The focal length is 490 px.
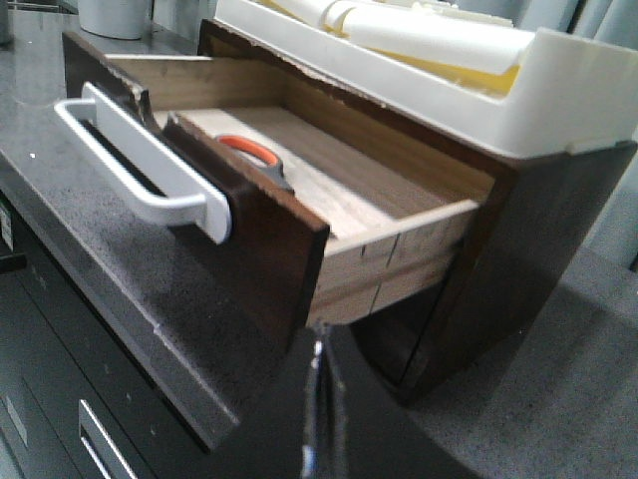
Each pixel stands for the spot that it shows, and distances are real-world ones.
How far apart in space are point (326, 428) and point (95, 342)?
0.499 metres

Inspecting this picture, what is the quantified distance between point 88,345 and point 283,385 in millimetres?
536

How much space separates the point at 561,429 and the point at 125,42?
1.148 metres

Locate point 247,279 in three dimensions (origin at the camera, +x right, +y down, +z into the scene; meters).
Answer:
(-0.040, 0.027, 0.259)

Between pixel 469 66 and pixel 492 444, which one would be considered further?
pixel 492 444

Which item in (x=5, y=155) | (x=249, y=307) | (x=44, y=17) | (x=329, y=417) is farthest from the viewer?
(x=44, y=17)

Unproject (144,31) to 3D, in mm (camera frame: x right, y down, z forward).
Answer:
(-442, -488, 1217)

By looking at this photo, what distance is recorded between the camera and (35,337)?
68.7cm

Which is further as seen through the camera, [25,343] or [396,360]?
[25,343]

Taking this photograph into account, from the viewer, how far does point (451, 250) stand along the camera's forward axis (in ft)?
1.029

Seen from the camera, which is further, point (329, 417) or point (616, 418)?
point (616, 418)

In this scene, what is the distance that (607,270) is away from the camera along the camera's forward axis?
2.226ft

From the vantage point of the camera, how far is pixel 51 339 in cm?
63.6

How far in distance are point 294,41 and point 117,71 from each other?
0.139 meters

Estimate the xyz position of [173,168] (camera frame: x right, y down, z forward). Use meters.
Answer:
(-0.084, -0.035, 0.277)

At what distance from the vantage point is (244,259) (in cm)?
25.7

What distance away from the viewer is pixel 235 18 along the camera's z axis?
44.2cm

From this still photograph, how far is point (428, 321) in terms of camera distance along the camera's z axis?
0.342 meters

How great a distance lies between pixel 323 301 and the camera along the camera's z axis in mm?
245

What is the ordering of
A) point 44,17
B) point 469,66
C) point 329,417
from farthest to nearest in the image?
point 44,17 > point 469,66 > point 329,417

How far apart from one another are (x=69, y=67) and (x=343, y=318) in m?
0.307

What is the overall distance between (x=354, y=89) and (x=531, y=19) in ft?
1.782

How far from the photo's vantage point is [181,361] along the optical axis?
376mm
